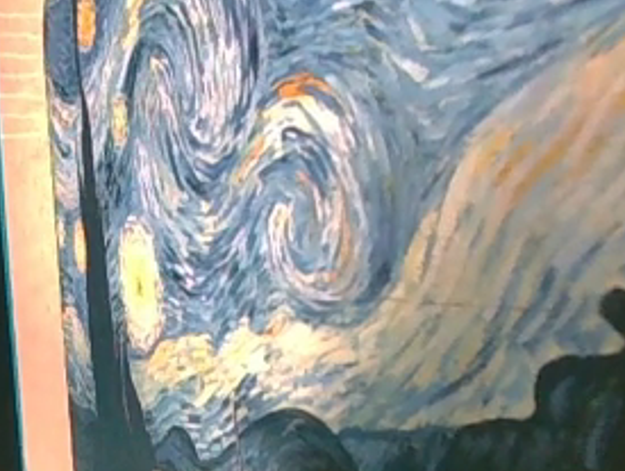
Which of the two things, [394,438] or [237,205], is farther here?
[237,205]

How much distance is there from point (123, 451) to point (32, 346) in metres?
0.485

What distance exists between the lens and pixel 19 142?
0.610 metres

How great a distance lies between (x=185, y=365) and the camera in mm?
129

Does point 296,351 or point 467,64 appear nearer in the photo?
point 467,64

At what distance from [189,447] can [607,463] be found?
0.079 meters

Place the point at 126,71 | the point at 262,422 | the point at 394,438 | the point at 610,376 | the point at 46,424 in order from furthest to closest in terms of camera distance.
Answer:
the point at 46,424, the point at 126,71, the point at 262,422, the point at 394,438, the point at 610,376

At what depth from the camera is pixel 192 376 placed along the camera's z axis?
0.419 ft

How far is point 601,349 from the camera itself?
6.4 centimetres

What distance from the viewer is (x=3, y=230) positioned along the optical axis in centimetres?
75.3

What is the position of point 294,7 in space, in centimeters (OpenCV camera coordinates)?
(-0.2, -2.5, 9.9)

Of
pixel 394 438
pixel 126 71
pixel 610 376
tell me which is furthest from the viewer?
pixel 126 71

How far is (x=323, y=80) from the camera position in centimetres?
9.4

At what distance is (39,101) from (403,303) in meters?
0.498

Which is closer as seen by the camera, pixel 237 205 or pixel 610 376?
pixel 610 376

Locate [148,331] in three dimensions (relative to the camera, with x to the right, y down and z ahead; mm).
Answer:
(-26, 15, 140)

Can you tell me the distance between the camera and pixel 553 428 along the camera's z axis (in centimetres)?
6.8

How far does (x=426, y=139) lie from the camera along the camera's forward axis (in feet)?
0.261

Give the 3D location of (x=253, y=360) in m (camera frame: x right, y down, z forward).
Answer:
(-0.007, 0.016, 0.110)

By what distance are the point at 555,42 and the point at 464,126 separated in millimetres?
11

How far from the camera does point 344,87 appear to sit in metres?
0.091

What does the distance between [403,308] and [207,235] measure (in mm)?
44

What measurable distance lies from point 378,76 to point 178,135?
49 mm
